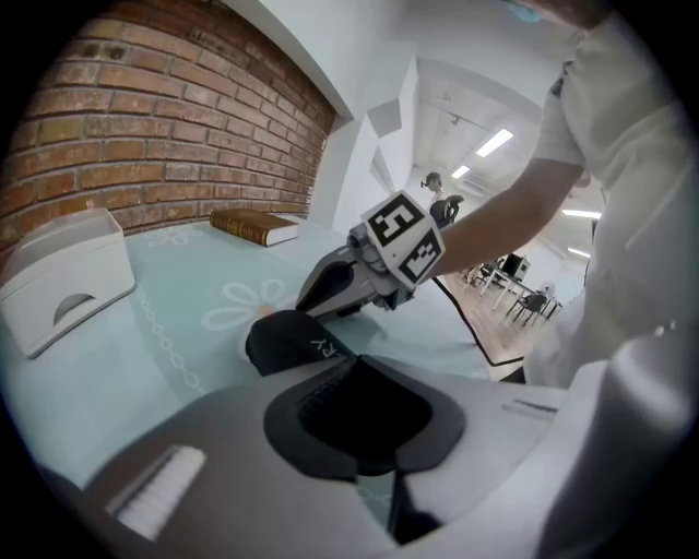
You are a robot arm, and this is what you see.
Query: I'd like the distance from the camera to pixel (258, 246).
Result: 36.8 centimetres
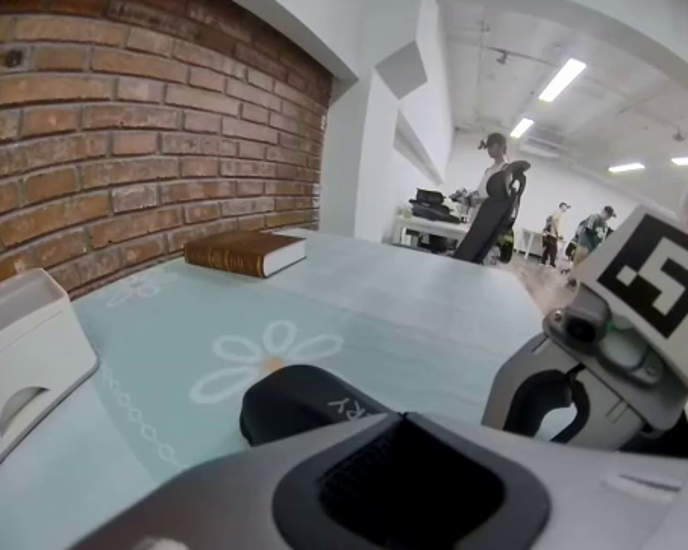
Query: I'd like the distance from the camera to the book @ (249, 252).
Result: 41.9 centimetres
